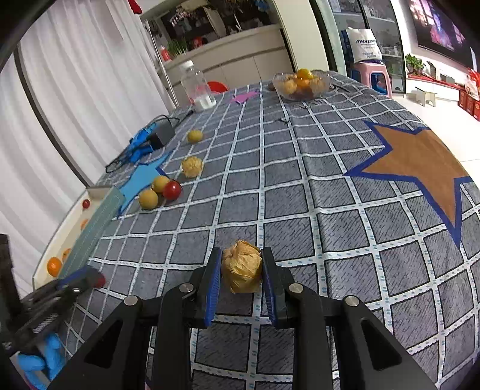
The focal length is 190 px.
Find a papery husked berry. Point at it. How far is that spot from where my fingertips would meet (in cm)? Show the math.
Where the fingertips would meet: at (243, 256), depth ~ 12.9 cm
Papery husked berry: at (241, 265), depth ~ 10.2 cm
Forward = object depth - fingertip depth = 10.2 - 12.9 = -2.7 cm
Right of the fingertips ~ -0.1 cm
Down from the fingertips ~ -0.2 cm
Total distance = sqrt(forward**2 + right**2 + down**2) = sqrt((-2.7)**2 + (-0.1)**2 + (-0.2)**2) = 2.7 cm
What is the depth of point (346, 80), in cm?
32.9
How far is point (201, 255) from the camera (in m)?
0.15
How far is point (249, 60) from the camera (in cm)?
116.9
